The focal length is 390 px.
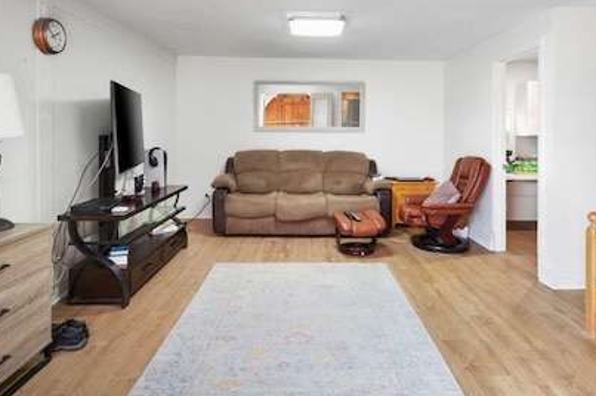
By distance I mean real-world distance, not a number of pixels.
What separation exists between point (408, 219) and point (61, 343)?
10.7 ft

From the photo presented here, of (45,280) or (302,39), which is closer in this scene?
(45,280)

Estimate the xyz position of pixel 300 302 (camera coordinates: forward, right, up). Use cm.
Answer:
(291, 3, -74)

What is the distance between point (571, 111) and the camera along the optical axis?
9.78ft

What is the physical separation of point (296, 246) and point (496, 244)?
213 centimetres

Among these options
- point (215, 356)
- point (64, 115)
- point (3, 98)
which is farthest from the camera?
point (64, 115)

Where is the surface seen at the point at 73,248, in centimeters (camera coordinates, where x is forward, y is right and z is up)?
(315, -174, -38)

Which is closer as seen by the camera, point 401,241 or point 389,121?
point 401,241

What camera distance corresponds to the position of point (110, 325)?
8.59 ft

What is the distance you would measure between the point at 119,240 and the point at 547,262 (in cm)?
334

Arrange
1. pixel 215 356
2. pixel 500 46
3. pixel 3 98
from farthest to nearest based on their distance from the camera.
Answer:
pixel 500 46 > pixel 215 356 > pixel 3 98

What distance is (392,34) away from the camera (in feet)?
12.8

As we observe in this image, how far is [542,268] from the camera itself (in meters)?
3.26

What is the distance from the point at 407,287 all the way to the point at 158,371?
193cm

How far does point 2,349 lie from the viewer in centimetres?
187

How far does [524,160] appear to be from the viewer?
4860 millimetres

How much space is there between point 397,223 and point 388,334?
2861 millimetres

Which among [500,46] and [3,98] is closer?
[3,98]

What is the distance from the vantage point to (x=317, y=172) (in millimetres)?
5284

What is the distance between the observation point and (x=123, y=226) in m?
3.31

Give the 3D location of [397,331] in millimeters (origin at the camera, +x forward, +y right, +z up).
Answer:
(2473, 618, -809)

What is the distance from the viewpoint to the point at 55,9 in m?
2.76

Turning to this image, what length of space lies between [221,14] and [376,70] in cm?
275
